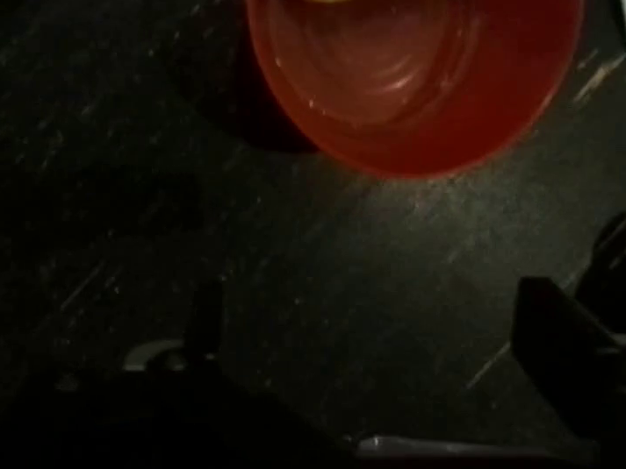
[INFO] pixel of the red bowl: (514, 79)
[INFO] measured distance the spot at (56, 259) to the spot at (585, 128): 23.6 centimetres.
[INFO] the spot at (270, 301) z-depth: 27.2 centimetres.
